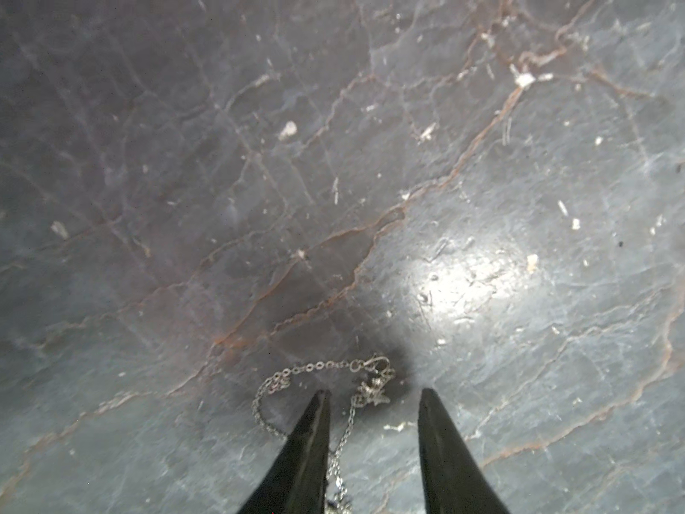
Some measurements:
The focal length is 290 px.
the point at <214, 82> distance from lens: 3.2 inches
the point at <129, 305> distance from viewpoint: 3.8 inches
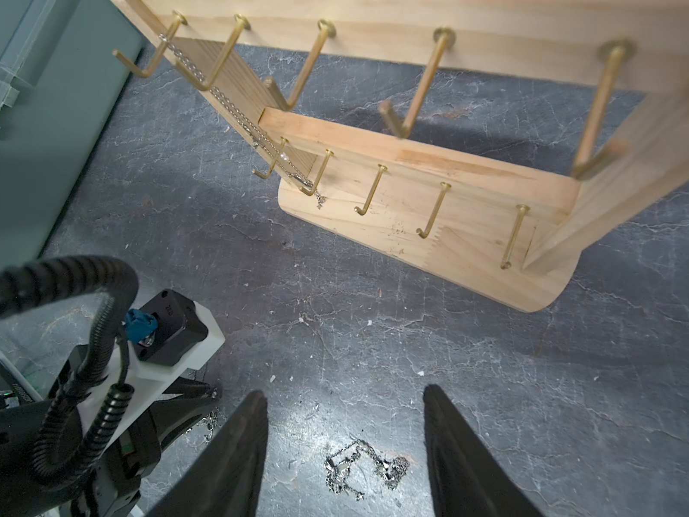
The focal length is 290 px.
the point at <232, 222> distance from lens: 12.7 inches
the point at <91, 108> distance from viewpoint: 16.6 inches
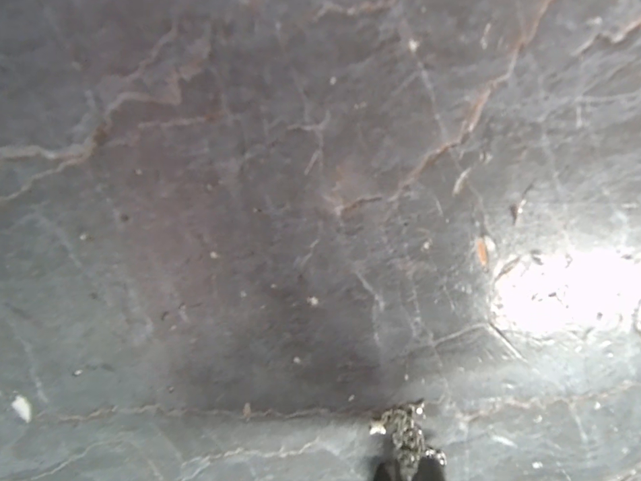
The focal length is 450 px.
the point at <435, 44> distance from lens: 3.1 inches
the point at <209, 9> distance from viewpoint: 3.3 inches
